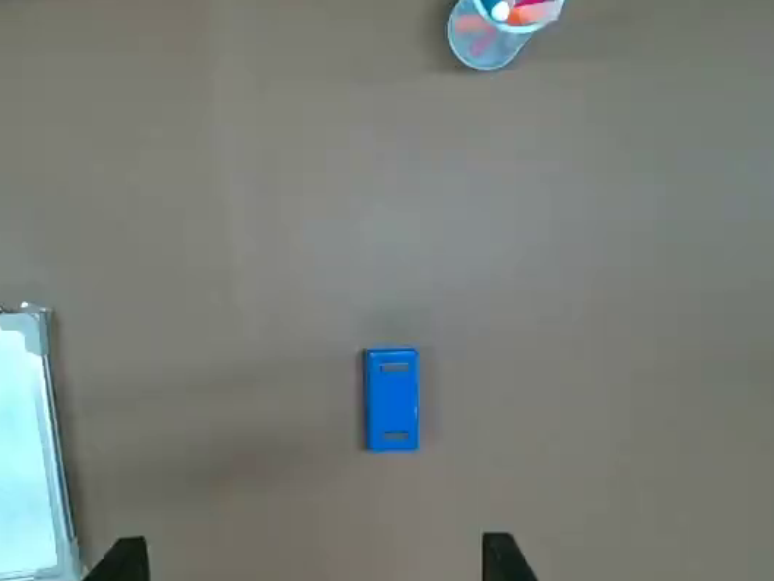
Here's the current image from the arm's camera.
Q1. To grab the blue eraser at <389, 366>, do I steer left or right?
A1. right

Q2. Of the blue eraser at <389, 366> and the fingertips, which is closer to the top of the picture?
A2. the blue eraser at <389, 366>

